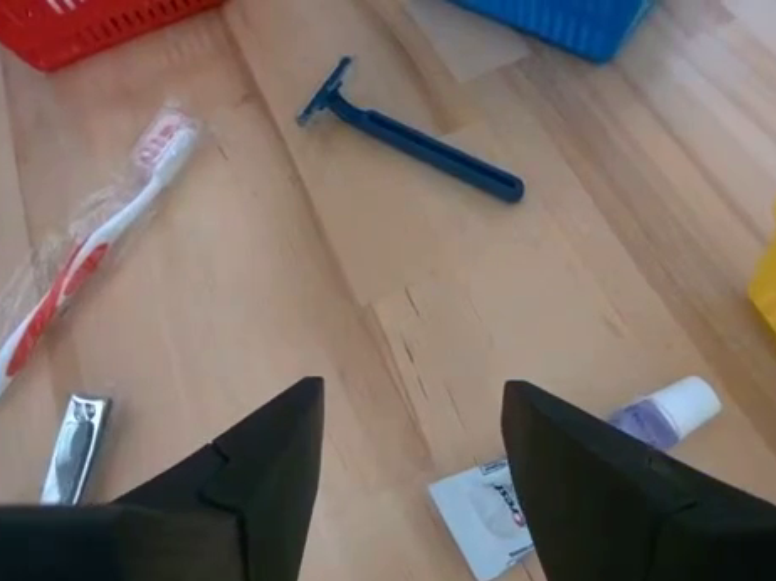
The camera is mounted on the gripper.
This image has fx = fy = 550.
> To shift the view from the wrapped red toothbrush @ (84, 267) toward the mini tube @ (647, 412), should the camera pan left or right?
(A) left
(B) right
(B)
> Which direction, right or left in the image, do you nudge the sachet @ (479, 514) to move it nearer the mini tube @ (647, 412)?
(A) left
(B) right
(B)
> If this photo were mirrored horizontally, which would appear on the left, the blue razor @ (412, 143) or the wrapped red toothbrush @ (84, 267)?
(A) the wrapped red toothbrush
(B) the blue razor
(B)
> If the picture were mirrored top-to-bottom, would the blue razor @ (412, 143) then sit nearer the bottom edge than the sachet @ (479, 514)?
(A) yes
(B) no
(A)
